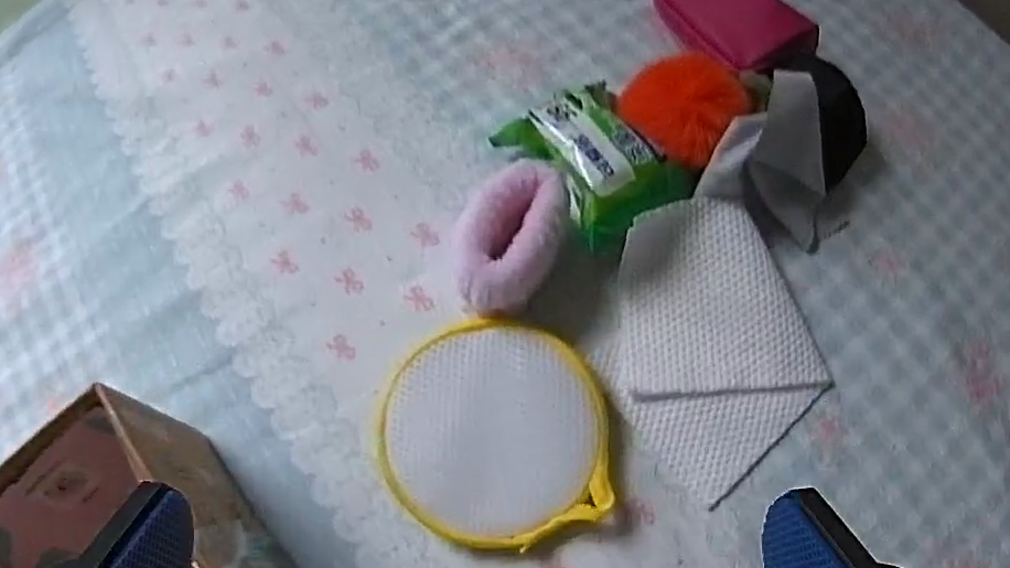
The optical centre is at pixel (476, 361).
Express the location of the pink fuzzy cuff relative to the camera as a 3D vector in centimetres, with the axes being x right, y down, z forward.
1.3, -2.9, 32.4
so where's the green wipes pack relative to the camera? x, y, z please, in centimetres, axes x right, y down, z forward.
6.2, -6.2, 31.9
